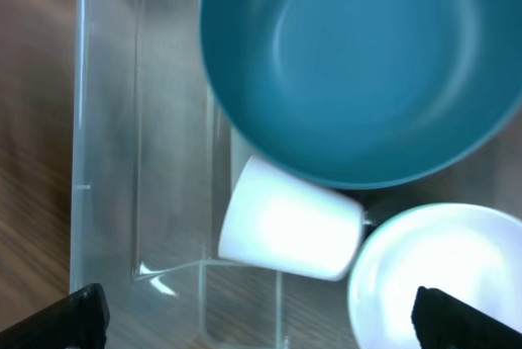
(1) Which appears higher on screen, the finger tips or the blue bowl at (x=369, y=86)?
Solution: The blue bowl at (x=369, y=86)
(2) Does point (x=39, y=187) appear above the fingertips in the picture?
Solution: Yes
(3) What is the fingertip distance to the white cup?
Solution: About 11.1 cm
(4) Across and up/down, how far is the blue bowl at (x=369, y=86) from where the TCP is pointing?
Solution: 7.2 cm to the right and 3.5 cm up
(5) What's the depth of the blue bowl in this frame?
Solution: About 23.9 cm
